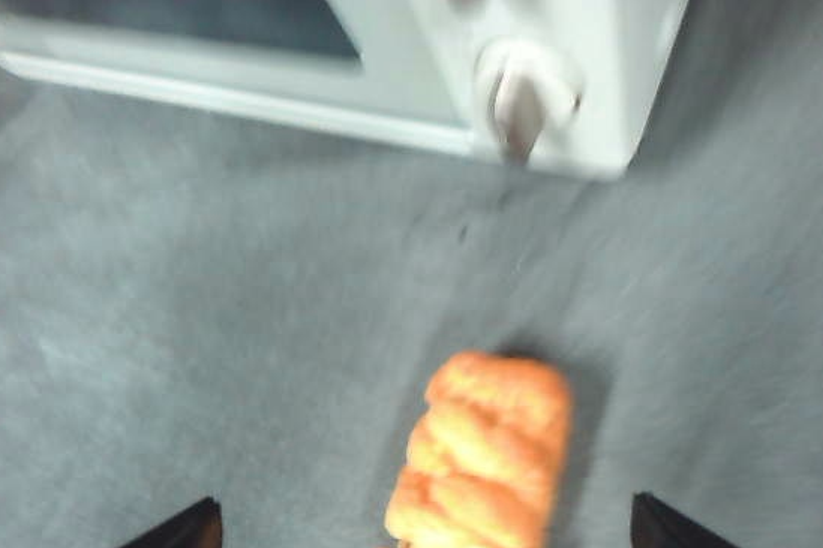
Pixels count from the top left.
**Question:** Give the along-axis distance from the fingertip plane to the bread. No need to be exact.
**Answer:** 9 cm

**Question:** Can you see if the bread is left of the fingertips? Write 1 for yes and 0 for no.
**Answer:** 0

